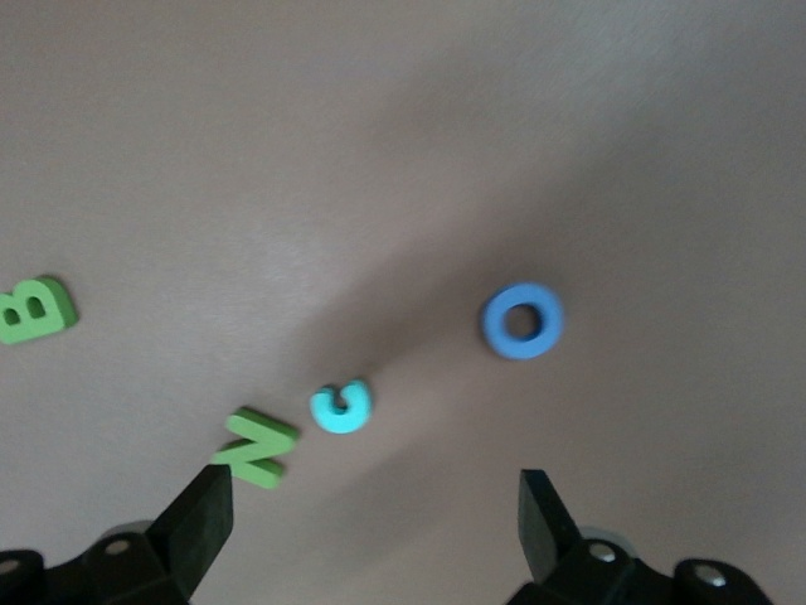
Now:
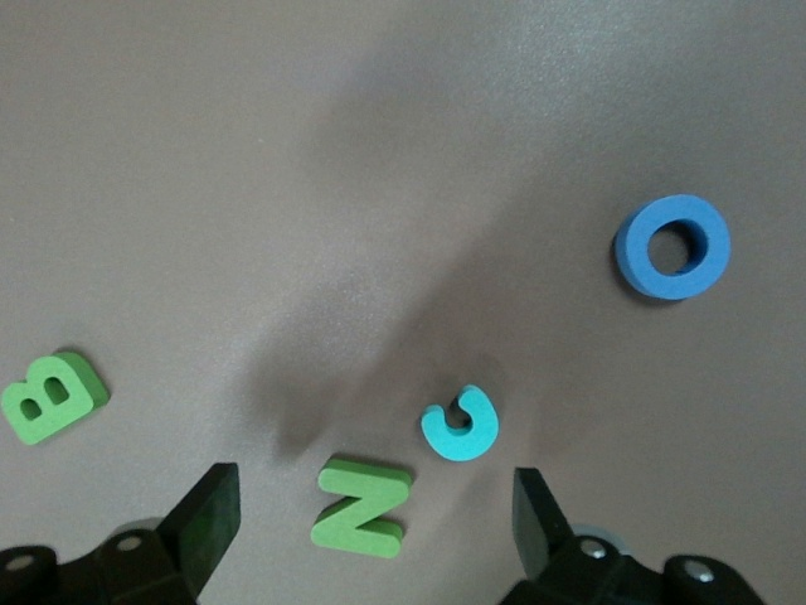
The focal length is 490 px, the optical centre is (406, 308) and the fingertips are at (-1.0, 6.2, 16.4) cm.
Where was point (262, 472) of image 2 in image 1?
[186, 405]
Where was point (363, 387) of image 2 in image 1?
[276, 362]
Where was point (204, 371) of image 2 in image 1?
[157, 319]
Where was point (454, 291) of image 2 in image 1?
[360, 309]
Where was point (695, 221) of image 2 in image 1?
[542, 305]
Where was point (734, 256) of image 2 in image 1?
[562, 337]
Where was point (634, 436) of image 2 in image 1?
[464, 445]
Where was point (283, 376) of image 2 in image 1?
[217, 340]
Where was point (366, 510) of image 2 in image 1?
[258, 451]
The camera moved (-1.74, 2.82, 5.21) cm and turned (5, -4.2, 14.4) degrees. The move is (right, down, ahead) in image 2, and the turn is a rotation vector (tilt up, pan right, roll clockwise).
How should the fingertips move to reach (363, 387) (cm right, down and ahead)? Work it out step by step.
In image 1: (276, 362)
Lens distortion: small
Without the rotation = (276, 362) rotated by (-5, 4.2, -14.4) degrees = (334, 431)
Disparity in y = 431 - 387 = 44 px
Pixels from centre = 431 - 308 = 123 px
Depth = (focal length × move down - pixels from centre × move ahead) / disparity = (490 × 2.82 - 123 × 5.21) / 44 = (1381.8 - 640.83) / 44 = 740.97 / 44 = 16.8 cm
Right of the camera = (x - centre x) × depth / focal length = (363 - 406) × 16.8 / 490 = -1.5 cm
Down from the camera = (y - centre y) × depth / focal length = (387 - 308) × 16.8 / 490 = 2.7 cm
Offset = (right, down, depth) - fingertips = (-1.5, 2.7, 16.8) - (-1.0, 6.2, 16.4) = (-0.5, -3.5, 0.4) cm
Between the fingers? no
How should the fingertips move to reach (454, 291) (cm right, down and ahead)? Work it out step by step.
In image 1: (360, 309)
Lens distortion: small
Without the rotation = (360, 309) rotated by (-5, 4.2, -14.4) degrees = (403, 358)
Disparity in y = 358 - 291 = 67 px
Pixels from centre = 358 - 308 = 50 px
Depth = (focal length × move down - pixels from centre × move ahead) / disparity = (490 × 2.82 - 50 × 5.21) / 67 = (1381.8 - 260.5) / 67 = 1121.3 / 67 = 16.7 cm
Right of the camera = (x - centre x) × depth / focal length = (454 - 406) × 16.7 / 490 = 1.6 cm
Down from the camera = (y - centre y) × depth / focal length = (291 - 308) × 16.7 / 490 = -0.6 cm
Offset = (right, down, depth) - fingertips = (1.6, -0.6, 16.7) - (-1.0, 6.2, 16.4) = (2.6, -6.8, 0.3) cm
Between the fingers? no
